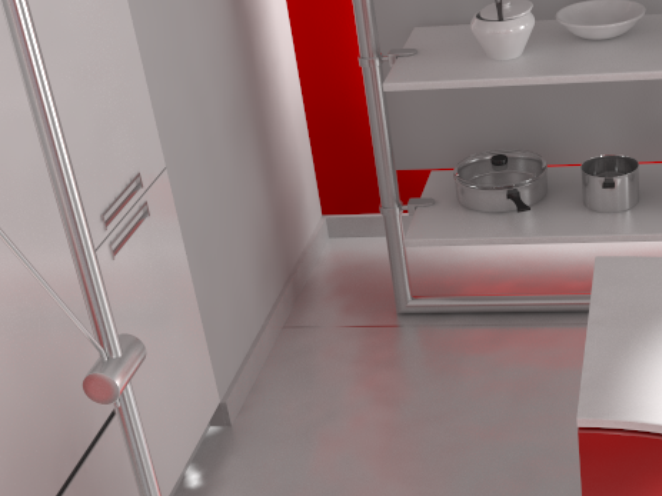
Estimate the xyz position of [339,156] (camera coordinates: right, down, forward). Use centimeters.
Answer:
(4, -35, 486)

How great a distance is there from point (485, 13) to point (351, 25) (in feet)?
3.07

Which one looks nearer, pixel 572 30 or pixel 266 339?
pixel 572 30

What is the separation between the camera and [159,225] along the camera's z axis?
11.4 feet

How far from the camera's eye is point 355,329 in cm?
433

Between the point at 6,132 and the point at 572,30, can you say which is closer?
the point at 6,132

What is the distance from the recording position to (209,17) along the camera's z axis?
389 cm

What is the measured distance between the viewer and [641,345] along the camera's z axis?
2338mm

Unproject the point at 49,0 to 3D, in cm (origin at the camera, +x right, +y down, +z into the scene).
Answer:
(-62, -55, 294)

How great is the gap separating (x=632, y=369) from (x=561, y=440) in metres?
1.36

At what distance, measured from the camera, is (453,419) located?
12.3ft

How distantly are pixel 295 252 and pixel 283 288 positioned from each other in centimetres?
21

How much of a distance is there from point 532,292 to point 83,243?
3.83 metres

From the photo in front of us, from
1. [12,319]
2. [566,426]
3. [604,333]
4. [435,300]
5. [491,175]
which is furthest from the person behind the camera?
[435,300]

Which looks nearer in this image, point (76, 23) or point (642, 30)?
point (76, 23)

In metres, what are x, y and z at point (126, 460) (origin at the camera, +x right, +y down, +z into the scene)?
(-0.51, 0.54, 3.23)

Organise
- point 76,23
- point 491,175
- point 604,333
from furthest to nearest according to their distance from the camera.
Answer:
point 491,175
point 76,23
point 604,333

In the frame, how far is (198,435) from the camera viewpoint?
369 cm

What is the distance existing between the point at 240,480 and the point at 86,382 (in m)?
3.04

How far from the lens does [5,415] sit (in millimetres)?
2688

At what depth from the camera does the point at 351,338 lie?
14.1 feet

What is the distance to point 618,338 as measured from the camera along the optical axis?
2.37 meters

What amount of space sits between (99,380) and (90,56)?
256 cm
